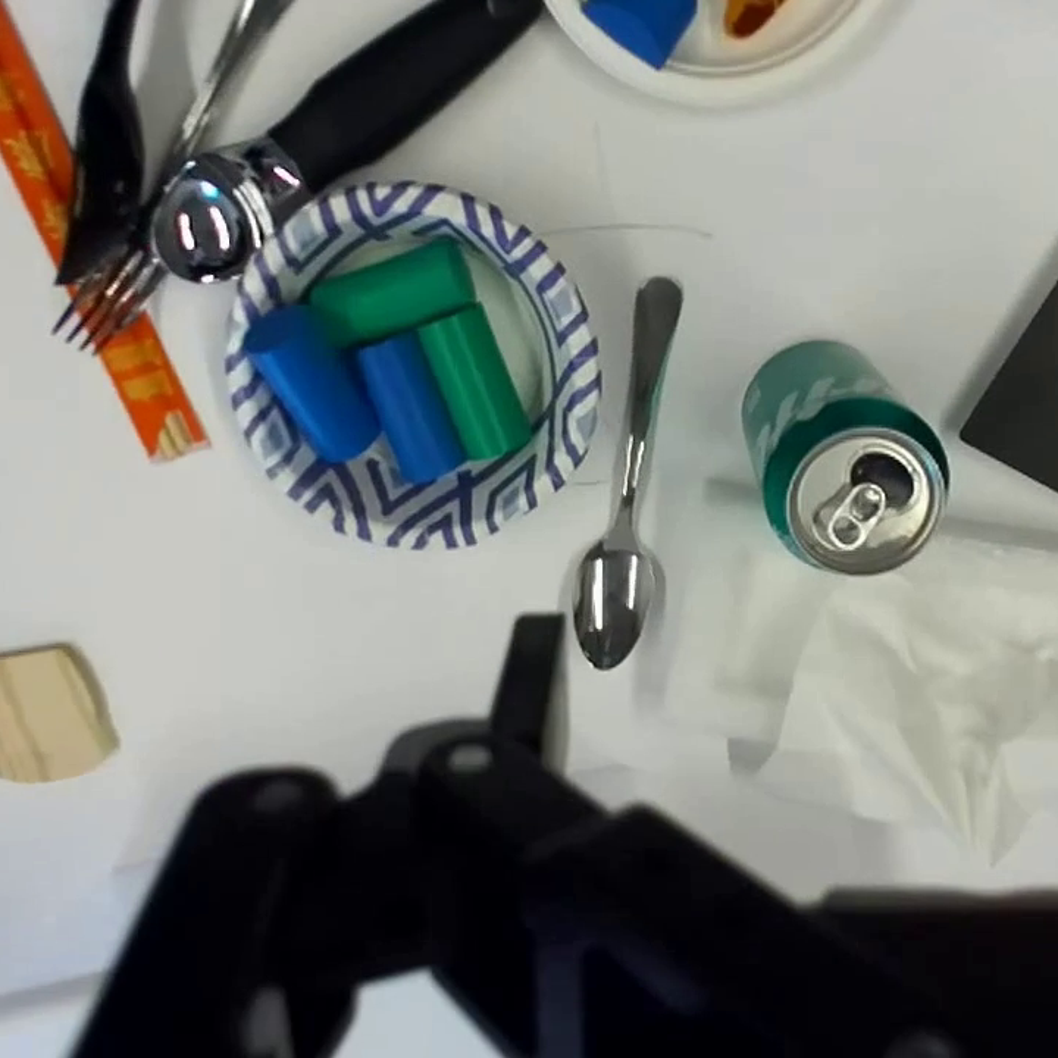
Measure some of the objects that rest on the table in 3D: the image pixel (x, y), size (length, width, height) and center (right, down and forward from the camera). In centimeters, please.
1. green soda can: [853, 481], [6.5, 5.8, 13.2], [11.6, -3.6, 40.5] cm
2. patterned paper bowl: [540, 318], [14.6, 14.4, 4.3], [-4.5, -6.8, 45.9] cm

